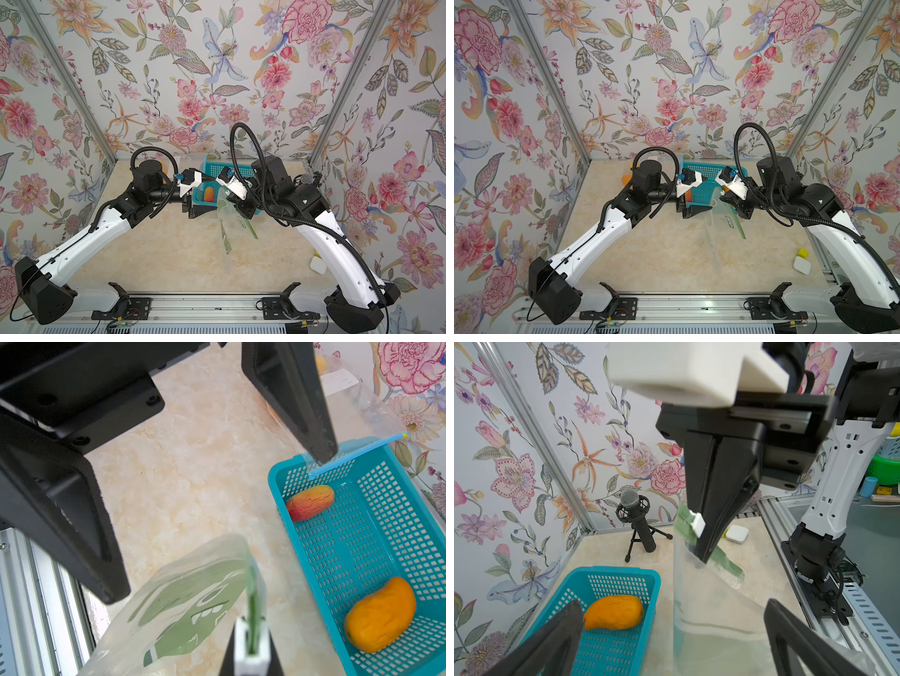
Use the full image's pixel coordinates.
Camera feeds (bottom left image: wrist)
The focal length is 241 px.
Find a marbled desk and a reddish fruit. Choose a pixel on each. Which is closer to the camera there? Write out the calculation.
Marbled desk: pixel (197, 459), depth ≈ 52.3 cm
Reddish fruit: pixel (310, 501), depth ≈ 46.2 cm
Compare the depths: 46.2 < 52.3
Answer: reddish fruit
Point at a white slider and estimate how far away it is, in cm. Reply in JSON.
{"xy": [252, 649], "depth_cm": 7.6}
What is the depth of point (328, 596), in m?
0.45
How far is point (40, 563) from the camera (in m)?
0.41
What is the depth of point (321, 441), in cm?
10.6
